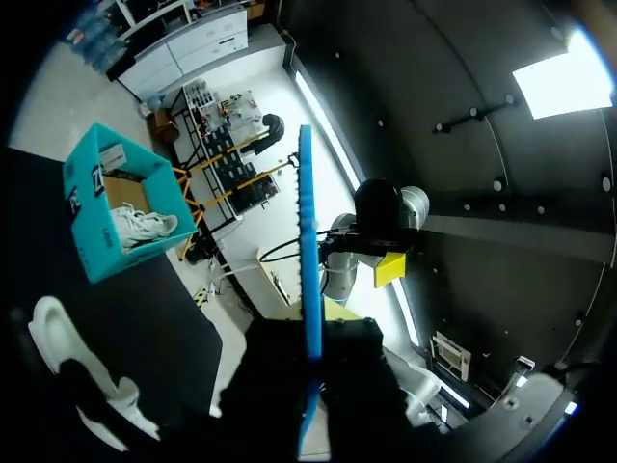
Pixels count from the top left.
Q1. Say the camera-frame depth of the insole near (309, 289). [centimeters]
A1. The insole near (309, 289) sits about 6.7 centimeters away.

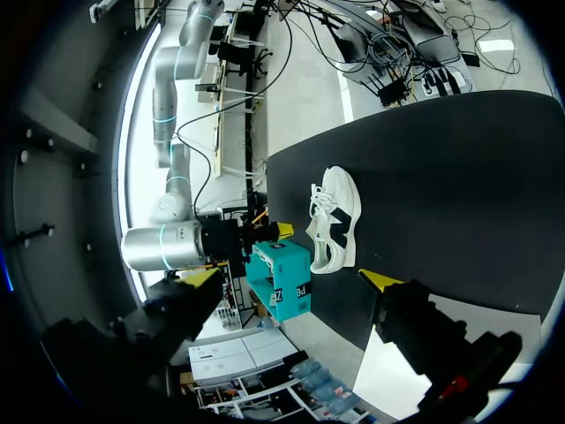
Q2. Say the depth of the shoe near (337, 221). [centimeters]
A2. The shoe near (337, 221) sits about 45.2 centimeters away.

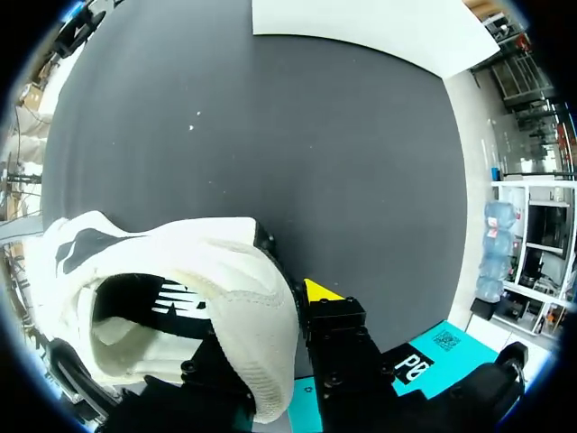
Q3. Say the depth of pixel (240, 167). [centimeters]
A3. Pixel (240, 167) sits about 15.1 centimeters away.

